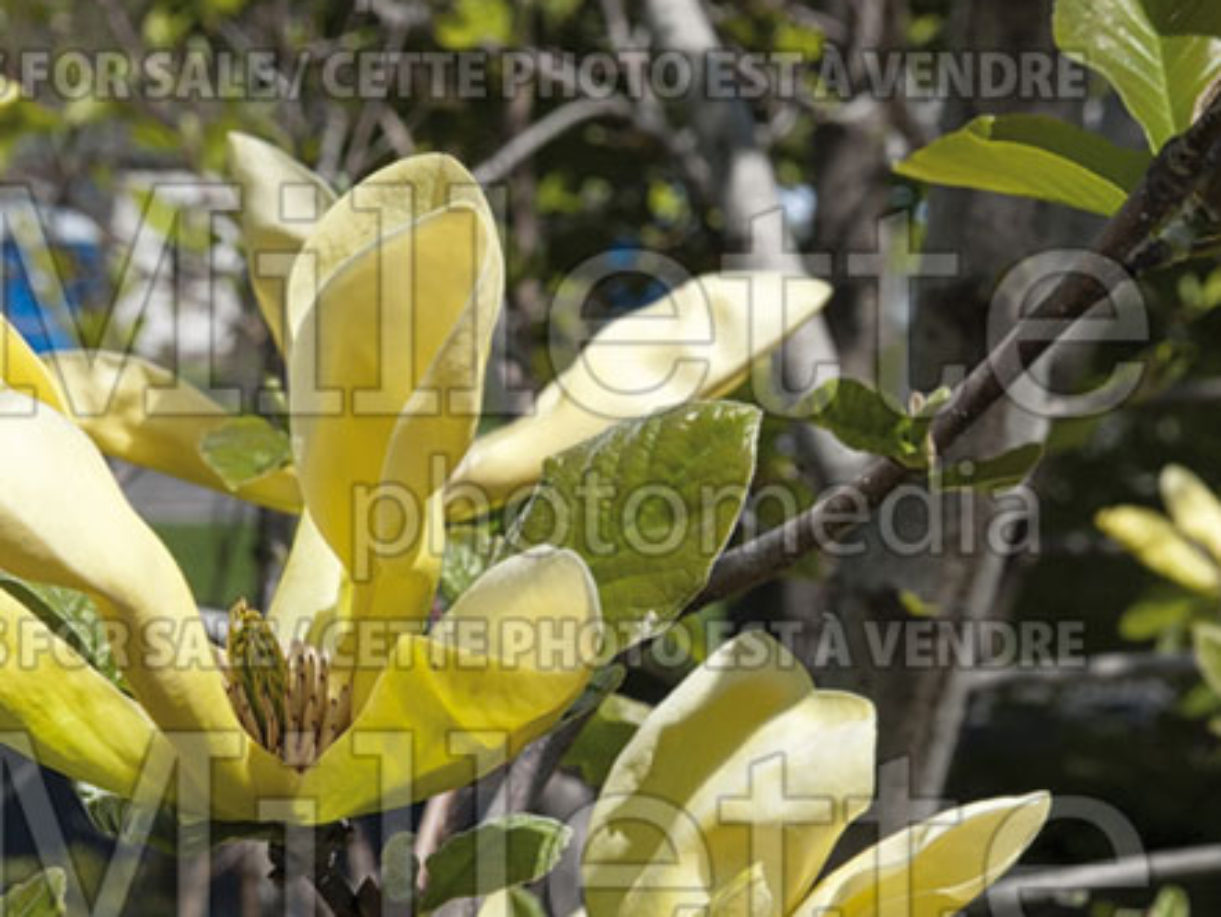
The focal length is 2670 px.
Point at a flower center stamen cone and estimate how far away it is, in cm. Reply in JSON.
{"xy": [283, 691], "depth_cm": 35.3}
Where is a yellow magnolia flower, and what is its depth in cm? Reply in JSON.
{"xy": [73, 523], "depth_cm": 32.1}
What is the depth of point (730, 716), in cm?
36.0
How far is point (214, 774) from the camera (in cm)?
33.4
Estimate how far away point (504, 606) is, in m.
0.303
